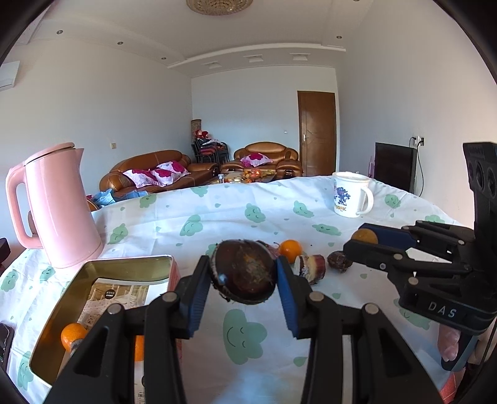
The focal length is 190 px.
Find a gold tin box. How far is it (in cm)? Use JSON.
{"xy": [124, 264], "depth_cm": 21.7}
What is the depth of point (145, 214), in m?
0.396
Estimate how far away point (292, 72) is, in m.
3.397
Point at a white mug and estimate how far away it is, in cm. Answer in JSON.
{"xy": [351, 194], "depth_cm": 38.4}
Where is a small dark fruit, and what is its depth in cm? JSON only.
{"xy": [340, 262], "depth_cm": 23.1}
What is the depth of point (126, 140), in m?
2.480
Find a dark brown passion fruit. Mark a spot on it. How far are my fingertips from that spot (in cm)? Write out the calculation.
Where the fingertips would meet: pixel (242, 262), depth ~ 13.1 cm
Dark brown passion fruit: pixel (244, 275), depth ~ 9.8 cm
Ahead = object depth - fingertip depth = 9.8 - 13.1 = -3.3 cm
Right of the fingertips ~ 0.1 cm
Down from the fingertips ~ -0.1 cm
Total distance = sqrt(ahead**2 + right**2 + down**2) = sqrt((-3.3)**2 + 0.1**2 + (-0.1)**2) = 3.3 cm
